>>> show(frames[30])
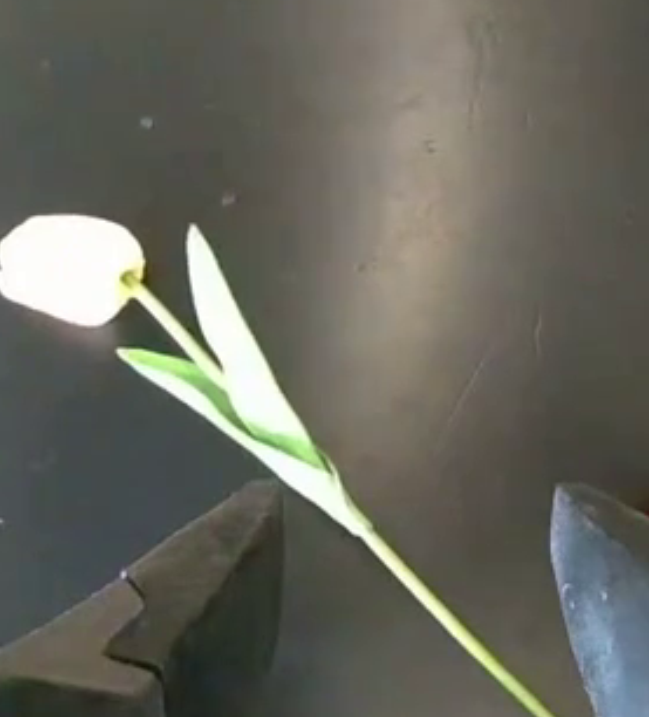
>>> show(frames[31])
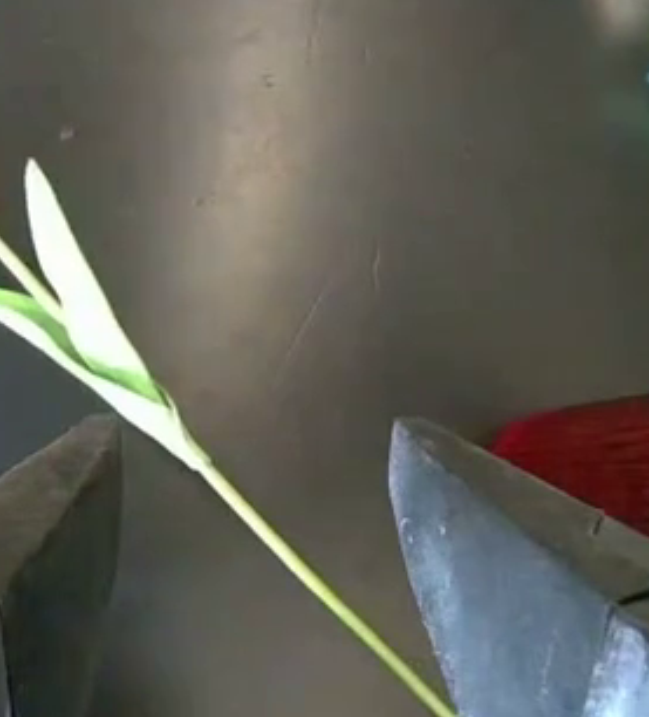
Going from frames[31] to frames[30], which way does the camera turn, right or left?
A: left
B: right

A: left

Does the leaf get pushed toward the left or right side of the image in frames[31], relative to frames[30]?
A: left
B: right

A: left

